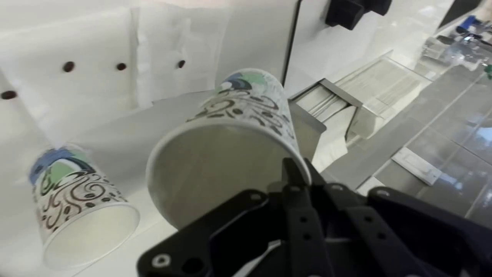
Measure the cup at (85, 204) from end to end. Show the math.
Actual size: about 12.6 cm
Edge pixels: (75, 146), (95, 260)
Size in pixels = sqrt((95 - 75)^2 + (260 - 146)^2) = 116 px
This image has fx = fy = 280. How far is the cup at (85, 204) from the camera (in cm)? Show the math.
Depth = focal length * actual size / size in pixels = 280 * 12.6 / 116 = 30.4 cm
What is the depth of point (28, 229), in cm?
35.9
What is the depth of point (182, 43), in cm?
33.7
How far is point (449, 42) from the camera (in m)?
1.03
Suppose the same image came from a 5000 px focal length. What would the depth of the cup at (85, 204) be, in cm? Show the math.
Depth = focal length * actual size / size in pixels = 5000 * 12.6 / 116 = 543.1 cm
